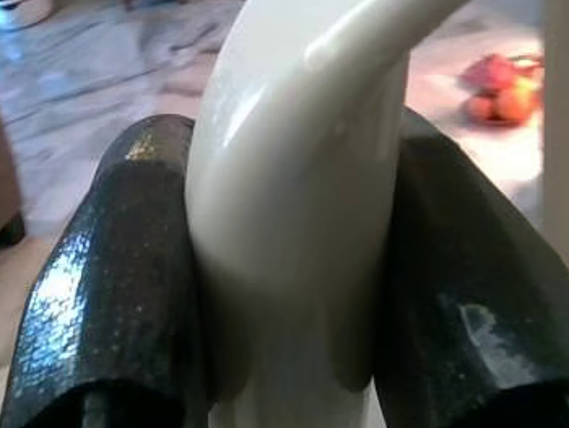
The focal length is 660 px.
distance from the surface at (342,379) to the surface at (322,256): 1.9 cm
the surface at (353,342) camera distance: 7.4 cm
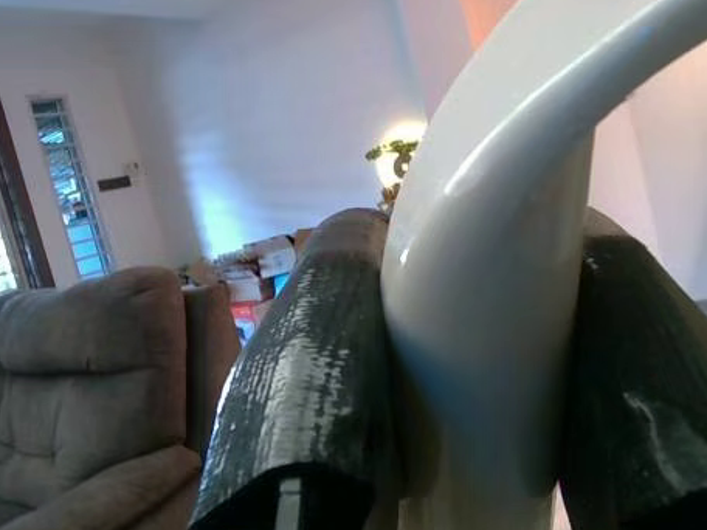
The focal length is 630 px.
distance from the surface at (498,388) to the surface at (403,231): 1.9 cm
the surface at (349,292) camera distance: 6.8 cm
